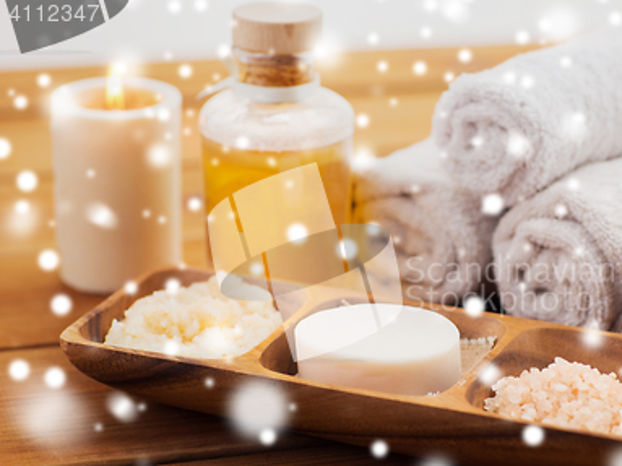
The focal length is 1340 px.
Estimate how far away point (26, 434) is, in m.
0.597
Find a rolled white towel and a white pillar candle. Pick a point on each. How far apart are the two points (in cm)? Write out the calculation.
Rolled white towel: pixel (427, 223), depth ≈ 72.0 cm
White pillar candle: pixel (116, 181), depth ≈ 71.2 cm
Gap in the image plane ≈ 16.7 cm
Depth gap = 72.0 - 71.2 = 0.8 cm
Straight-line distance = √(gap in the image plane² + depth gap²) = √(16.7² + 0.8²) = 16.7 cm
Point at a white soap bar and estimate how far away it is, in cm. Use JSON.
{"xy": [380, 349], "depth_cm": 58.5}
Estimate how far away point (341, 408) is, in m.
0.557
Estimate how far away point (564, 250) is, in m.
0.668
